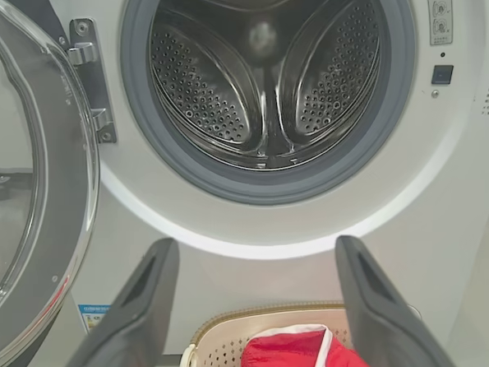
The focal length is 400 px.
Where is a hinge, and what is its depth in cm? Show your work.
Pixel: (82, 51)
Edge pixels: (77, 19), (101, 143)
Apparent span = √((101 - 77)² + (143 - 19)²) = 126 px
Real span ≈ 11.7 cm
Distance from the camera = focal length × real span / apparent span = 400 × 11.7 / 126 = 37.1 cm
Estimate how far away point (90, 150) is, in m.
0.30
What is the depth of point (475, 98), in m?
0.39
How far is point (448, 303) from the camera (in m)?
0.53
